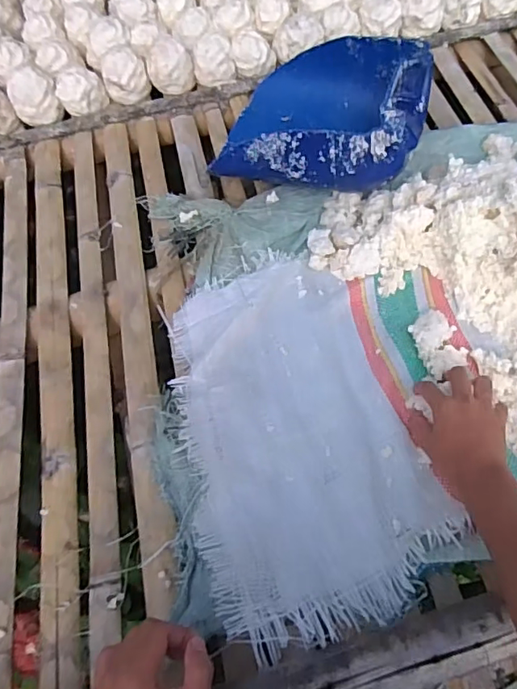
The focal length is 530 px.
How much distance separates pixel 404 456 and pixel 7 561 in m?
0.48

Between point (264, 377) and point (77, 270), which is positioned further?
point (77, 270)

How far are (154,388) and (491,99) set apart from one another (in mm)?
794

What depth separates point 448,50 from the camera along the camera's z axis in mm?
986

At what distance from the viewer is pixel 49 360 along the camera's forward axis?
0.78 meters

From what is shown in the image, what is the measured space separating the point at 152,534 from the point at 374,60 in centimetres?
80.5

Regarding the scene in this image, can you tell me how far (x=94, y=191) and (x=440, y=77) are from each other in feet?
2.22

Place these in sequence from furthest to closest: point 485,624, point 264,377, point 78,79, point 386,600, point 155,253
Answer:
point 78,79 > point 155,253 > point 264,377 > point 386,600 > point 485,624

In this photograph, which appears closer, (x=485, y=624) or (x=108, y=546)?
(x=485, y=624)

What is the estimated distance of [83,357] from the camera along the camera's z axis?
2.541 feet

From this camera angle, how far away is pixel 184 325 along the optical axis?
74.0 cm

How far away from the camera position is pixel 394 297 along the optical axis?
2.475ft

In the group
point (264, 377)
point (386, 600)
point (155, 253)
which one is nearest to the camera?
point (386, 600)

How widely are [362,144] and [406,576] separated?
533 millimetres

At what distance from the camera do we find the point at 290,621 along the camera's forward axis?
1.795ft

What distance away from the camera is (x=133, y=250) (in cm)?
85.1

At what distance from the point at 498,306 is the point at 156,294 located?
49.5cm

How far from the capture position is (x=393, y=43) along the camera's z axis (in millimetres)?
819

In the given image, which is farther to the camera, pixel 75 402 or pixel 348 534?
pixel 75 402

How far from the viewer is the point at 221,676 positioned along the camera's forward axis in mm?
571

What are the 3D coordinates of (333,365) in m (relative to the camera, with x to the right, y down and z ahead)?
(0.102, 0.027, 0.708)

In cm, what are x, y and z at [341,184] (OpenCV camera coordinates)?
(12.5, -24.0, 77.3)

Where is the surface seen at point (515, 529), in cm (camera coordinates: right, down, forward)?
(22.8, 16.3, 46.4)
